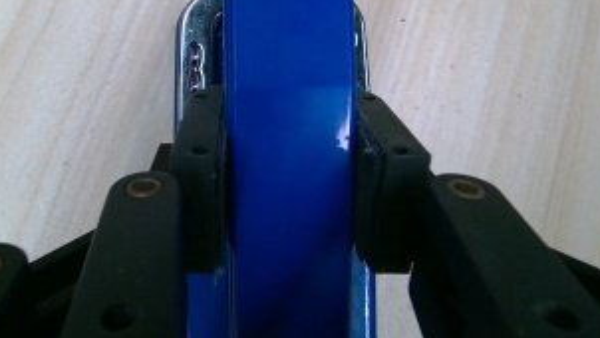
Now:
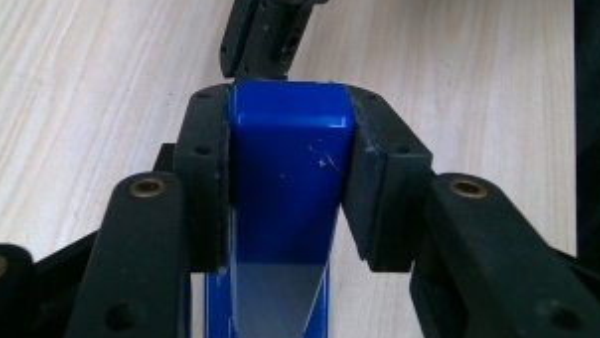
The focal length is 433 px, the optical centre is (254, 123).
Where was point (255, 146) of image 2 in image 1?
moved
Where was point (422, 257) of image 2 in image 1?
on the gripper
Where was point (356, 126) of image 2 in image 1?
on the gripper
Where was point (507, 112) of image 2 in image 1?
out of view
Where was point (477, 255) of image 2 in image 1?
on the gripper
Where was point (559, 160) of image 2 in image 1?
out of view
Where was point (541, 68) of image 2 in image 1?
out of view
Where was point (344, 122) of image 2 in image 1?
moved
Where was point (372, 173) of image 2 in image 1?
on the gripper
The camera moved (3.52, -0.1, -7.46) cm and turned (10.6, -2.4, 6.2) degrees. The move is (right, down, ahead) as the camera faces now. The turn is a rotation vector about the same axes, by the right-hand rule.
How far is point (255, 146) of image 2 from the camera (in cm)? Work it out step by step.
In image 1: it moved, so can't triangulate
Depth ≈ 7.9 cm
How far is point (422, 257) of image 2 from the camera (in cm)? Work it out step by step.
In image 1: it moves with the camera, so can't triangulate
Depth ≈ 7.5 cm
